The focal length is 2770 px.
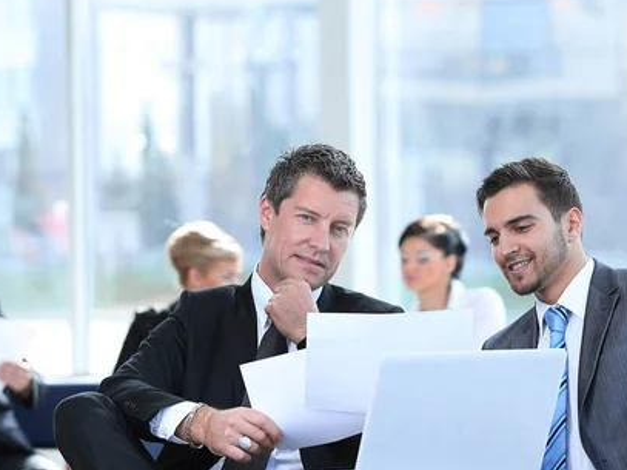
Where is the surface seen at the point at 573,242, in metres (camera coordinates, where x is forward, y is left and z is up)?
(5.44, -0.51, -0.02)

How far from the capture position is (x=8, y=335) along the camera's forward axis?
9666mm

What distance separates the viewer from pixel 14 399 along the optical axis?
9.94 m

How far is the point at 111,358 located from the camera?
14.3 metres

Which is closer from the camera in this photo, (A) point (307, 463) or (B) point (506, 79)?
(A) point (307, 463)

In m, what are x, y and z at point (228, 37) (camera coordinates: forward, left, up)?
(14.04, 0.43, 1.00)

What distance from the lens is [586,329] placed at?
526 centimetres

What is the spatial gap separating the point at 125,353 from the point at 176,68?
5740mm

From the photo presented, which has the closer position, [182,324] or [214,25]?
[182,324]

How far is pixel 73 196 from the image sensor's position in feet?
46.2

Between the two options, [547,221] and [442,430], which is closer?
[442,430]

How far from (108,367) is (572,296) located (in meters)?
9.15

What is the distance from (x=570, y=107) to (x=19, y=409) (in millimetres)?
4246

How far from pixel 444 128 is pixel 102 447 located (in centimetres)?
922

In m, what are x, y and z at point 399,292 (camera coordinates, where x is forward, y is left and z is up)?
(13.86, -0.43, -0.28)

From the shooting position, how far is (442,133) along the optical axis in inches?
542

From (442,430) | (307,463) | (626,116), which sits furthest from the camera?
(626,116)

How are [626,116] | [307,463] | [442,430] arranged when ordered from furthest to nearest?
[626,116]
[307,463]
[442,430]

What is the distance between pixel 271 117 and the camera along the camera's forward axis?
45.9 feet

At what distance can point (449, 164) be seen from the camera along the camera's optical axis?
542 inches

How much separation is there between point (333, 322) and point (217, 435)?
429mm

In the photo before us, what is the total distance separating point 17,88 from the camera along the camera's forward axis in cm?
1424

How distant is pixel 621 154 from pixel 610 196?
0.21 meters
